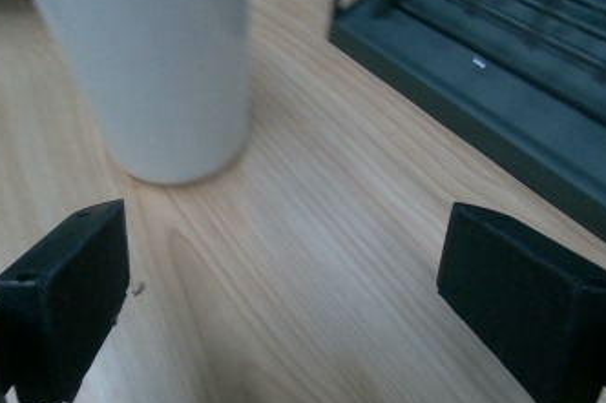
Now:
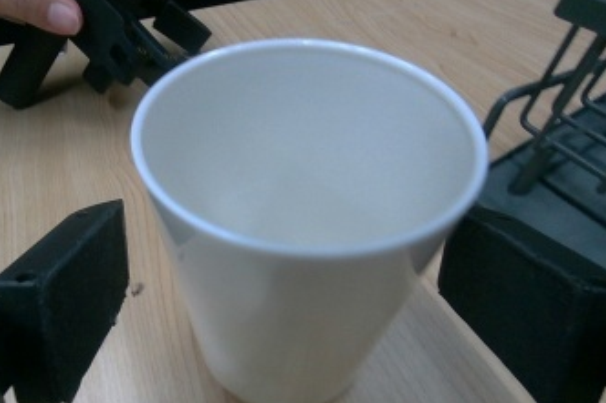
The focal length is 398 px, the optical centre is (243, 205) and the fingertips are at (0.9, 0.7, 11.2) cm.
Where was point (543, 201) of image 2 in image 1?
[395, 20]
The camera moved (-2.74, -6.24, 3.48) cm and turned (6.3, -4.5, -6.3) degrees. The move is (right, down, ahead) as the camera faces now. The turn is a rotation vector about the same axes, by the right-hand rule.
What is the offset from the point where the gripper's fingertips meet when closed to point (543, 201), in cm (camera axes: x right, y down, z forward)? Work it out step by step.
Match in image 1: (395, 20)
Lens distortion: small
With the camera's turn undone = (395, 20) rotated by (-6.3, 4.5, 6.3) degrees = (442, 84)
Shift in y = 84 - 201 = -117 px
Pixels from centre = 84 - 205 = -121 px
Depth = (focal length * move down - pixels from centre * move ahead) / shift = (398 * (-6.24) - (-121) * 3.48) / (-117) = (-2483.52 - (-421.08)) / (-117) = -2062.44 / (-117) = 17.6 cm
Right of the camera = (x - centre x) * depth / focal length = (543 - 243) * 17.6 / 398 = 13.3 cm
Down from the camera = (y - centre y) * depth / focal length = (201 - 205) * 17.6 / 398 = -0.2 cm
Offset = (right, down, depth) - fingertips = (13.3, -0.2, 17.6) - (0.9, 0.7, 11.2) = (12.4, -0.9, 6.4) cm
Between the fingers? no
